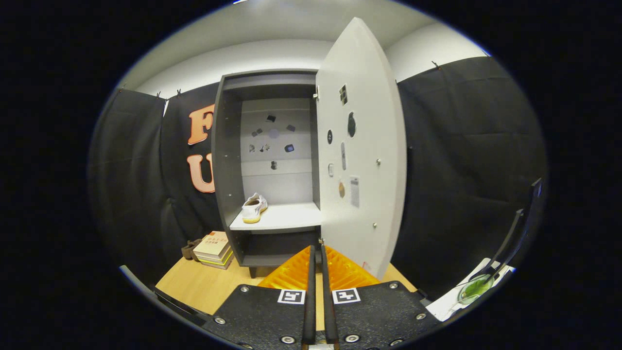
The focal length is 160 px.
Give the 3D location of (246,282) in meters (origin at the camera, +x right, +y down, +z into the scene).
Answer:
(-0.308, 0.512, 0.513)

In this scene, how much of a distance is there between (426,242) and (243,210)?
1.207 meters

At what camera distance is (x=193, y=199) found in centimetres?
95.8

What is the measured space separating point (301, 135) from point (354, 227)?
0.657 m

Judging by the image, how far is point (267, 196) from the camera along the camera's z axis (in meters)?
0.785

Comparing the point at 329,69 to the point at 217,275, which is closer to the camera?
the point at 329,69

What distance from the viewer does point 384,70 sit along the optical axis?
0.452 ft

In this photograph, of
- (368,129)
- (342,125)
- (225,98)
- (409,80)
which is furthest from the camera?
(409,80)

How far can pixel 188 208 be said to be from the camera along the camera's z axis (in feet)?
3.132

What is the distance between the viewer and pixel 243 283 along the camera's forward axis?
50.7 cm

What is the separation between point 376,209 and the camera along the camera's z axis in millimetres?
197

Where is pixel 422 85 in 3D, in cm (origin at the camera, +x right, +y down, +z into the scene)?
(79.3, -81.9, 76.7)

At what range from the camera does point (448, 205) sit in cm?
75.7

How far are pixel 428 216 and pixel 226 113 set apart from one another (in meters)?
1.351

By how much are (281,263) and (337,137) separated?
21.69 inches

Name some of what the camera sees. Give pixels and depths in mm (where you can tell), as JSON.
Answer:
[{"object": "black stand", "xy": [533, 200]}, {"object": "yellow sole", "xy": [251, 220], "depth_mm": 527}, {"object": "white shelf", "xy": [286, 217], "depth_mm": 600}, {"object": "wooden table", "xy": [198, 286]}, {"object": "grey shoe cabinet", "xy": [228, 160], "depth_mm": 550}, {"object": "green-tinted glass dish", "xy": [474, 287]}]

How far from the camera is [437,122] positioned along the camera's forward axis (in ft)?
2.509

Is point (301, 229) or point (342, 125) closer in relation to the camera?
point (342, 125)
